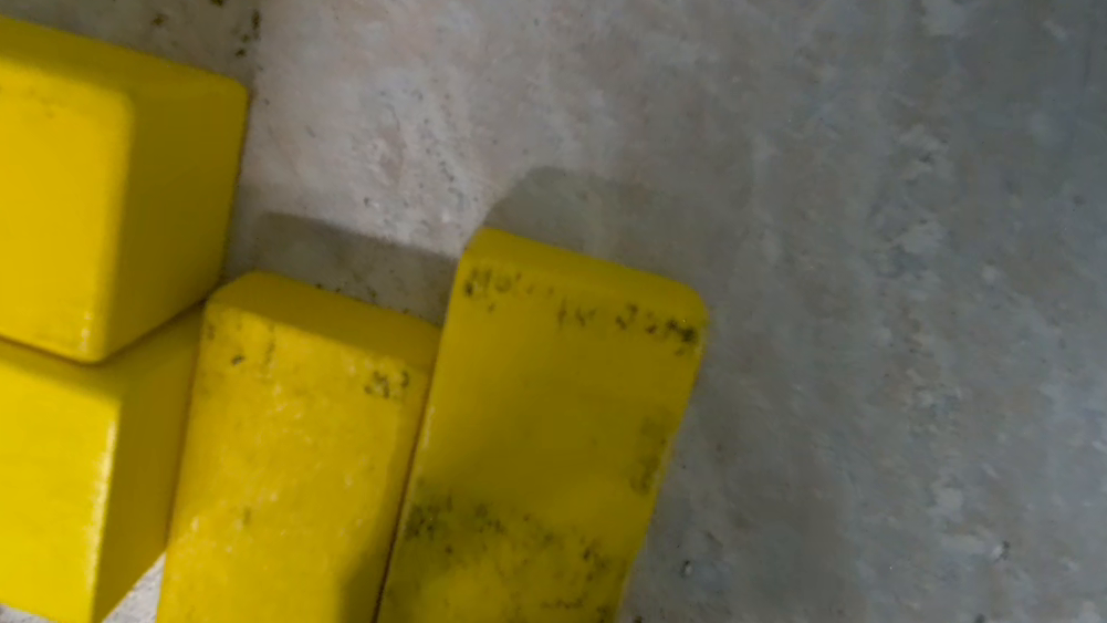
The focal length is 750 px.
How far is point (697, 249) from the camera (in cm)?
10.2
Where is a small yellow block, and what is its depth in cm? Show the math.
Location: (22, 463)
Edge pixels: (23, 609), (34, 351)
Size in pixels = sqrt((34 - 23)^2 + (609 - 351)^2) = 258 px
Physical size ≈ 3.1 cm
Depth = focal length * physical size / size in pixels = 750 * 3.1 / 258 = 9.0 cm
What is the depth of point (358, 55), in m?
0.101
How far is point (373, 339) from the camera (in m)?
0.098
